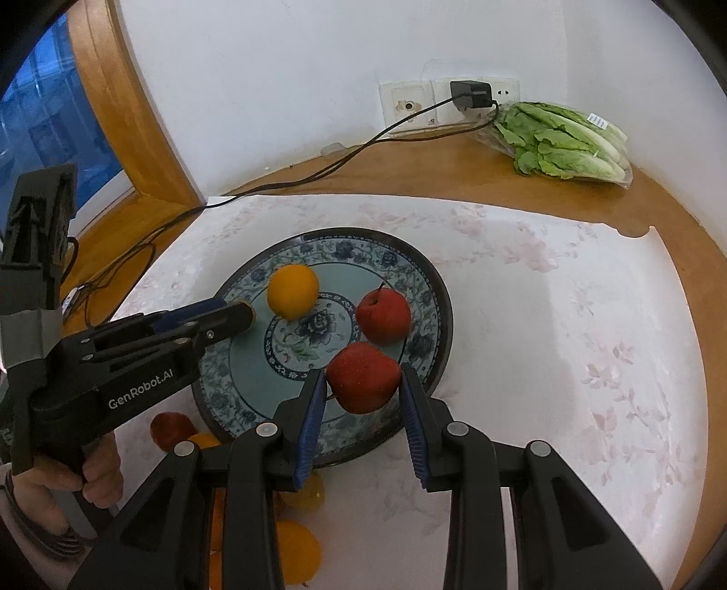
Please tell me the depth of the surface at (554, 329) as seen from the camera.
approximately 0.146m
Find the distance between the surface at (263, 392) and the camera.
approximately 0.159m
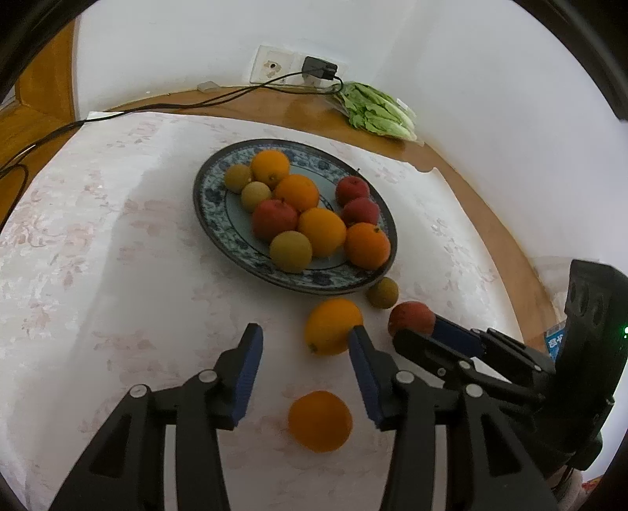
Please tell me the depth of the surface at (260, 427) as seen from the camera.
approximately 0.108m
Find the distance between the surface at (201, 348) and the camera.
approximately 0.121m
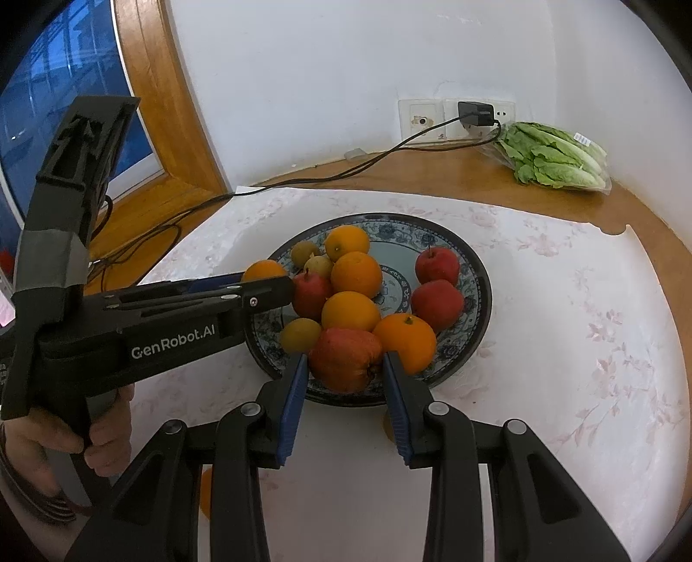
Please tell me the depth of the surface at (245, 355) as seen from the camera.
approximately 0.180m
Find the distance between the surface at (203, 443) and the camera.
approximately 0.063m
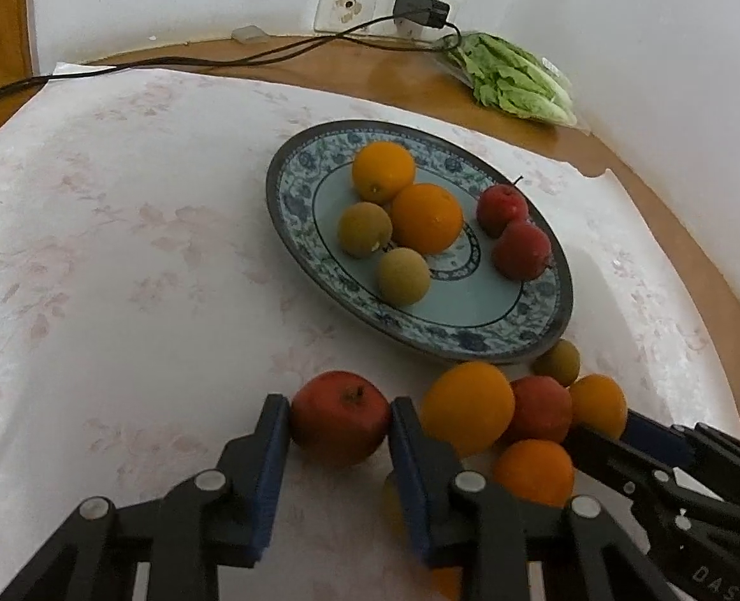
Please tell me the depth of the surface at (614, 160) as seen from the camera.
approximately 0.521m
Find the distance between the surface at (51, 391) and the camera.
approximately 0.100m
